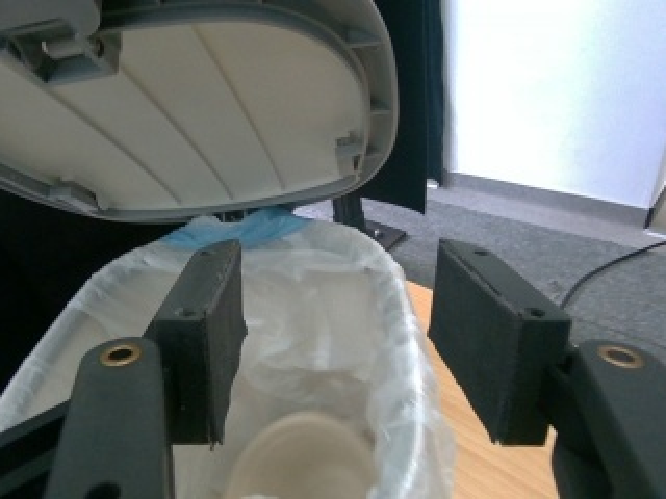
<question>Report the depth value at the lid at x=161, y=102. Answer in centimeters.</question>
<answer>approximately 17 cm</answer>
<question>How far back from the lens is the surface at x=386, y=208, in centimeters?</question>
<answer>approximately 197 cm</answer>
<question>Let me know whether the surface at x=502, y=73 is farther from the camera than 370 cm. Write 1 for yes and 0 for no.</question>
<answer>0</answer>
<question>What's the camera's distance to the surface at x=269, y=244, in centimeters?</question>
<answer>approximately 27 cm</answer>
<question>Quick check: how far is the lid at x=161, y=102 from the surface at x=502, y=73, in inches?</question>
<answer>approximately 67 in</answer>
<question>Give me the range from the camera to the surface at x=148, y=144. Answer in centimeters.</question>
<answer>approximately 20 cm</answer>
